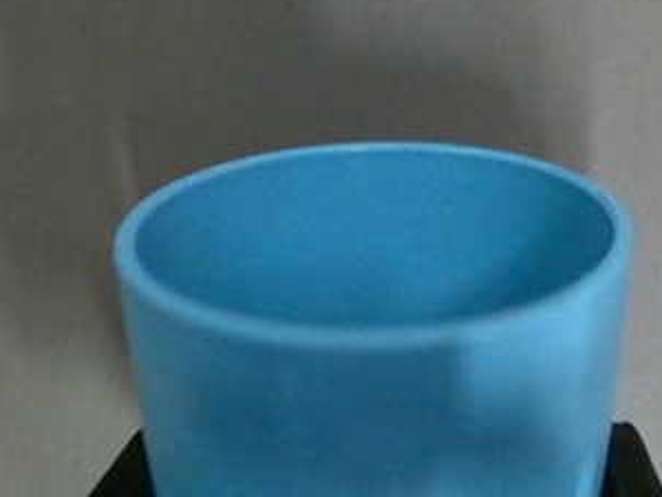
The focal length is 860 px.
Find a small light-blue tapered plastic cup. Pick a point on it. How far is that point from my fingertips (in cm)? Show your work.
Where the fingertips would meet: pixel (388, 458), depth ≈ 16.4 cm
Small light-blue tapered plastic cup: pixel (411, 458), depth ≈ 10.7 cm
Forward = object depth − fingertip depth = 10.7 − 16.4 = -5.7 cm
Right of the fingertips ≈ 0.7 cm
Down from the fingertips ≈ -2.1 cm
Straight-line distance = √(forward² + right² + down²) = √((-5.7)² + 0.7² + (-2.1)²) = 6.1 cm
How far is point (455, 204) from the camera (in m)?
0.16
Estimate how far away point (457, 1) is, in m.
0.17
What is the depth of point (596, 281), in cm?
12.5
